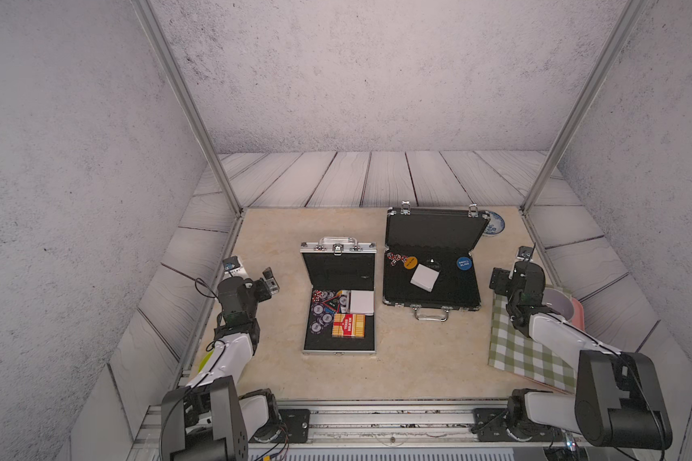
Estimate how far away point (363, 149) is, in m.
1.075
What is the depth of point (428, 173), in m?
1.146
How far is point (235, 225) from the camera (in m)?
1.250
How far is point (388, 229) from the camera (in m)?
0.981
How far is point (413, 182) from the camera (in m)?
1.183
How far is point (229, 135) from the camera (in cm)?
102.1
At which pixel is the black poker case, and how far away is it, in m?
(423, 246), 1.045 m
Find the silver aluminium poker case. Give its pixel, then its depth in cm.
(339, 289), 98.0 cm
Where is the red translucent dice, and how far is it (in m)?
(394, 258), 1.045 m
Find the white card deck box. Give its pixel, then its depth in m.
(425, 277), 0.980 m
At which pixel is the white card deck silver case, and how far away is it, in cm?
(362, 301), 92.7 cm
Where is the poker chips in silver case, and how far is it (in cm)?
(325, 304), 93.2 cm
